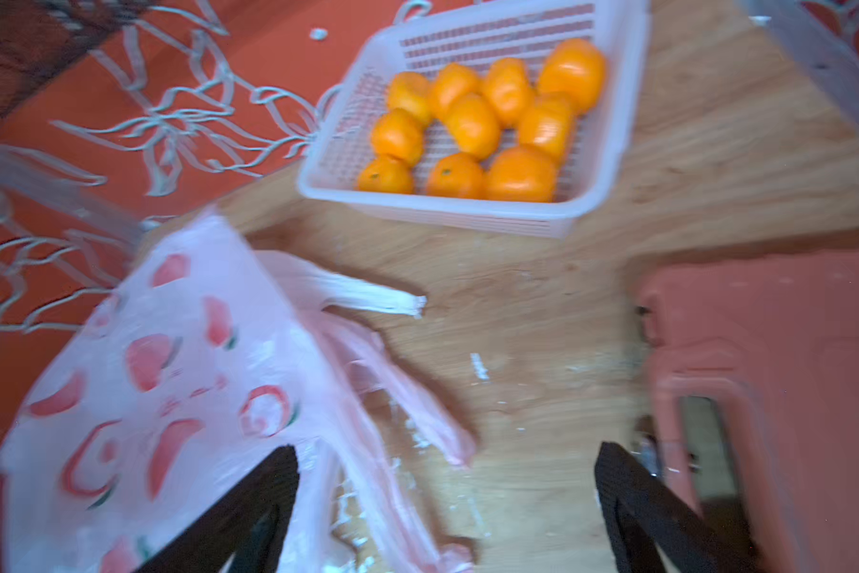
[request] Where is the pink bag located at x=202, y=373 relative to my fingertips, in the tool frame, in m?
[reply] left 0.262 m, down 0.145 m, forward 0.196 m
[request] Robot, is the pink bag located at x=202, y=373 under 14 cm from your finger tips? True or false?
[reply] false
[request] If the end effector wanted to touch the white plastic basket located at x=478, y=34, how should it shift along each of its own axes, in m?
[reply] right 0.033 m, up 0.161 m, forward 0.405 m
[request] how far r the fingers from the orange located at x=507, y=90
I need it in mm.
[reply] approx. 377 mm
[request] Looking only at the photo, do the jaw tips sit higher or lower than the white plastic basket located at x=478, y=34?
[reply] lower
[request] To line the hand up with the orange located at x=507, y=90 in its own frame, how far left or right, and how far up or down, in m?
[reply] right 0.064 m, up 0.105 m
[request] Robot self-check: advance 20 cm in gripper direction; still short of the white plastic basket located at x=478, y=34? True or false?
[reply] true
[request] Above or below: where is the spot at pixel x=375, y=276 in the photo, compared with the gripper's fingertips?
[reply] above
